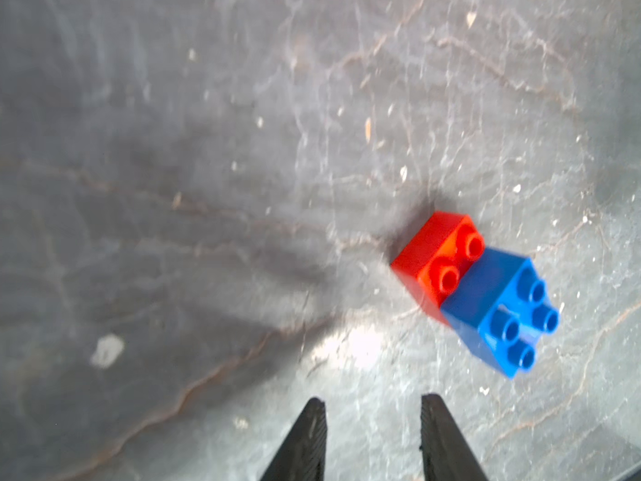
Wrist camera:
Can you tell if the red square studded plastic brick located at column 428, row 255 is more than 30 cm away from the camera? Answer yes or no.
no
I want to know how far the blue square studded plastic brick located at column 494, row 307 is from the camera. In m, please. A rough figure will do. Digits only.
0.10
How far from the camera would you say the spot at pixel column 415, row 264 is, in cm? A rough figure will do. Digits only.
11
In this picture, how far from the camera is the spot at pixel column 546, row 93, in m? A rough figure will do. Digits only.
0.14
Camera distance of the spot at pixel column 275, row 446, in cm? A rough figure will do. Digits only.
12
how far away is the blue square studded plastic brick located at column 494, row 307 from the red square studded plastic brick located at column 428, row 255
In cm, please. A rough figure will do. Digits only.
3
